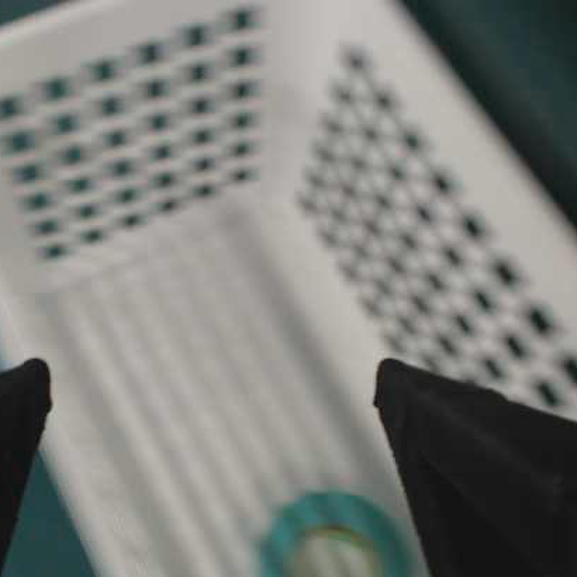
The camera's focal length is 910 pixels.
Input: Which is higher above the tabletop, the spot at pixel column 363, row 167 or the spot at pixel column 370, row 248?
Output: spot at pixel column 363, row 167
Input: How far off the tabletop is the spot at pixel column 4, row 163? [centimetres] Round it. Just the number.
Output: 8
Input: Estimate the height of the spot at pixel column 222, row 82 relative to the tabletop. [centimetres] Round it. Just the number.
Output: 7
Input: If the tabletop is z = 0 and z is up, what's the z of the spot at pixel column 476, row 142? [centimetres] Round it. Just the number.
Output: 12
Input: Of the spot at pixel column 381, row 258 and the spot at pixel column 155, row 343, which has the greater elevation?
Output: spot at pixel column 381, row 258
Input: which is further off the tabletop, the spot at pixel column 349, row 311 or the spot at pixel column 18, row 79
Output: spot at pixel column 18, row 79
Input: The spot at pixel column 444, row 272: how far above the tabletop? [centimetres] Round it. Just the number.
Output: 7
